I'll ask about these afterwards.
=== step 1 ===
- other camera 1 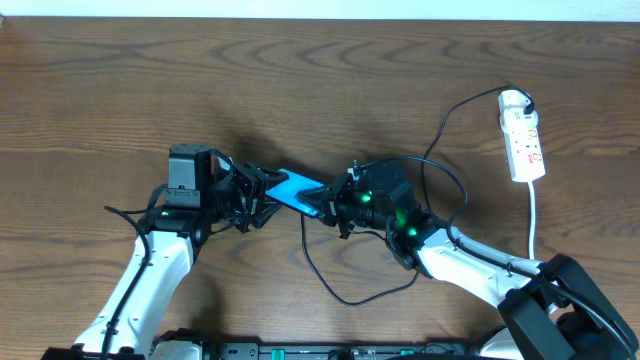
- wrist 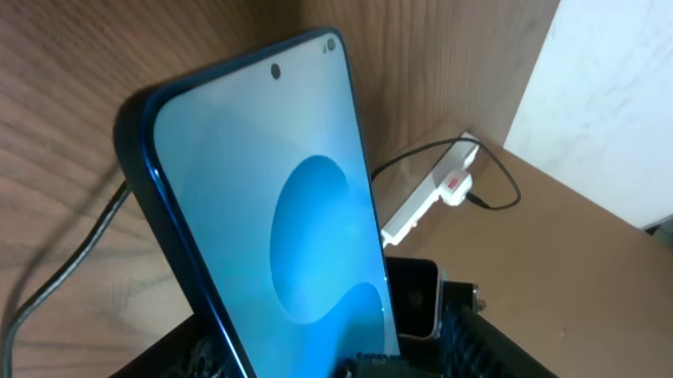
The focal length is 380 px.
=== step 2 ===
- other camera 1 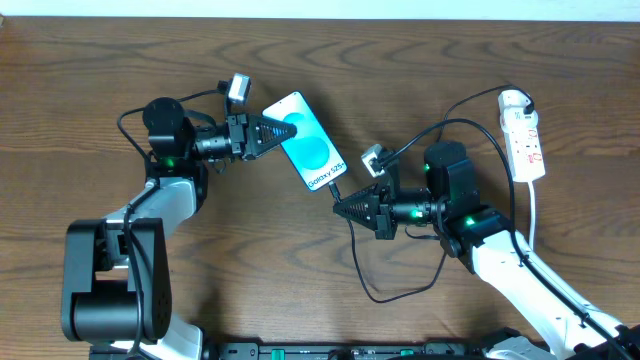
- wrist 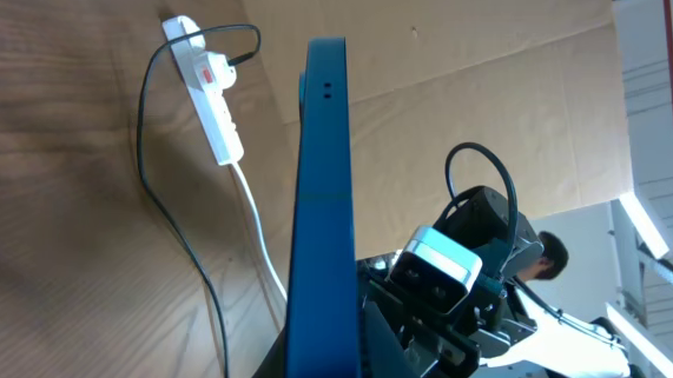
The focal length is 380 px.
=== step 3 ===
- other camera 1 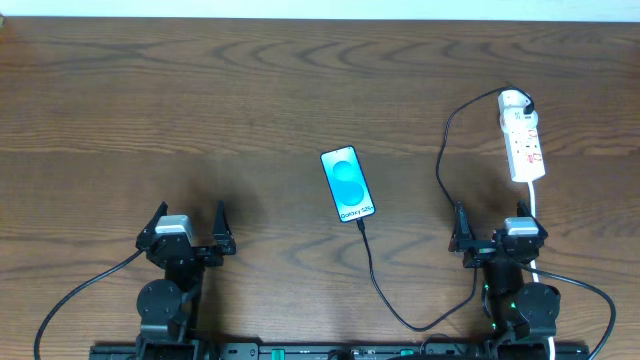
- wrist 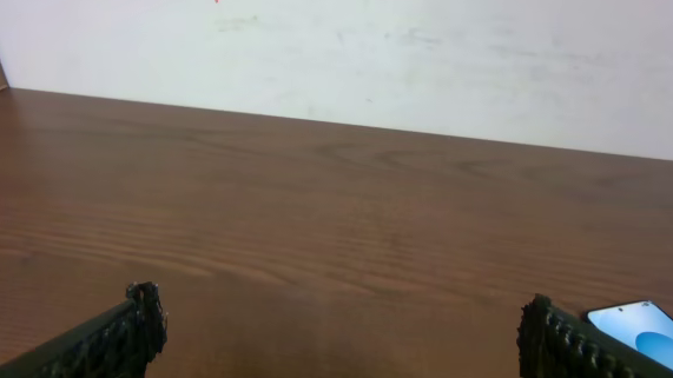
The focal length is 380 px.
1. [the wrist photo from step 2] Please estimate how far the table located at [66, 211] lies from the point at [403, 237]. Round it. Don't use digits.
eighty-four centimetres
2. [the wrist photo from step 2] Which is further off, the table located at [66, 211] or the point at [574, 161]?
the point at [574, 161]
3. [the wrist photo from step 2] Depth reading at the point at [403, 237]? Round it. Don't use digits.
one hundred three centimetres
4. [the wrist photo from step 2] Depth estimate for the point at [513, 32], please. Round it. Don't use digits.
eighty-five centimetres
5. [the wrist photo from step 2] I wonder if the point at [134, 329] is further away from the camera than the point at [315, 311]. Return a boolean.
true
